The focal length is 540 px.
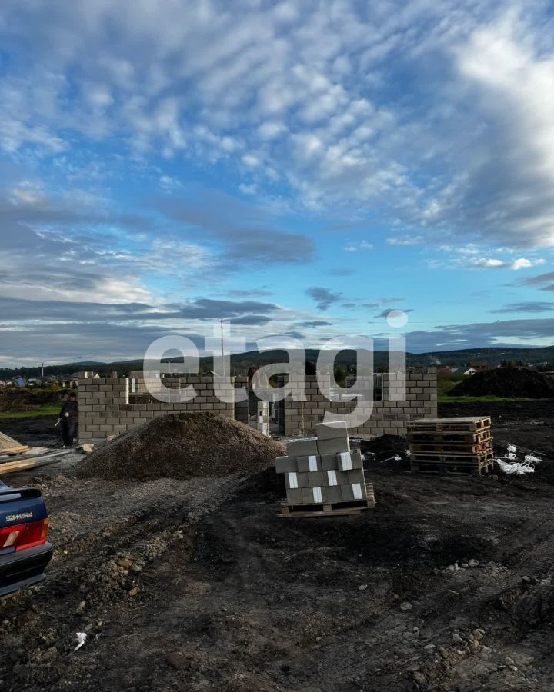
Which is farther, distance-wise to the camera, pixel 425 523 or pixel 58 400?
pixel 58 400

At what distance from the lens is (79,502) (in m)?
9.94

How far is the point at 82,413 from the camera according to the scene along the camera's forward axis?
1716 cm

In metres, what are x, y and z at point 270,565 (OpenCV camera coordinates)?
(-0.08, 2.62, 6.37)

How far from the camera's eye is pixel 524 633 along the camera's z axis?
4.56 metres

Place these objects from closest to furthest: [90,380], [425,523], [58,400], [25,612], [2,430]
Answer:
[25,612] < [425,523] < [90,380] < [2,430] < [58,400]

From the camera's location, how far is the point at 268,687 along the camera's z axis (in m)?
3.80

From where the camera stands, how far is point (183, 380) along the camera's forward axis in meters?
18.0

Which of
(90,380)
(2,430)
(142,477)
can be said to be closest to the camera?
(142,477)

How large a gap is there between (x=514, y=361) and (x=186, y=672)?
58712 mm

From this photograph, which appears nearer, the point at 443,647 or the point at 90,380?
the point at 443,647

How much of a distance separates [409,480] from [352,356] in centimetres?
877

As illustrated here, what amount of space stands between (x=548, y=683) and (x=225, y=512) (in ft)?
19.2

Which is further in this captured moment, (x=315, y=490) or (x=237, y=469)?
(x=237, y=469)

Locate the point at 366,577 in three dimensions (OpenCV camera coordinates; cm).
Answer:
(98, 254, 587)

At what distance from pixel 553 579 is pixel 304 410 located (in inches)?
456

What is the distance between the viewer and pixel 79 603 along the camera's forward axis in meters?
5.18

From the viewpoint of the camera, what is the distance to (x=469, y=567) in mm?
6078

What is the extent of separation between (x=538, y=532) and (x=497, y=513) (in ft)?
3.28

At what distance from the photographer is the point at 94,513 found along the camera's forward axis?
896cm

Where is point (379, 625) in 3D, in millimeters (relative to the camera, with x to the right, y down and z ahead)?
(918, 2500, 4781)

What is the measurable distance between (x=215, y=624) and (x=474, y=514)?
16.7ft

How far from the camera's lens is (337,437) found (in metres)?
8.27
